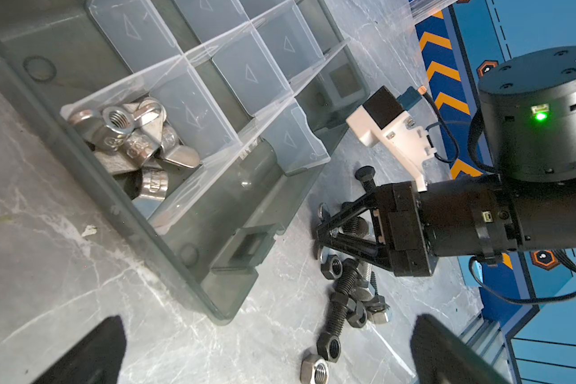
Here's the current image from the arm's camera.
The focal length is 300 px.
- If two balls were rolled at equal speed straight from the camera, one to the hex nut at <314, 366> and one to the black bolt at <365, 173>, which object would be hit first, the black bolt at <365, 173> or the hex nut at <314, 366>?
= the hex nut
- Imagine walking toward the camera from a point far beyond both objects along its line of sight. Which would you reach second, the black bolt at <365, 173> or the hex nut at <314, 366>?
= the hex nut
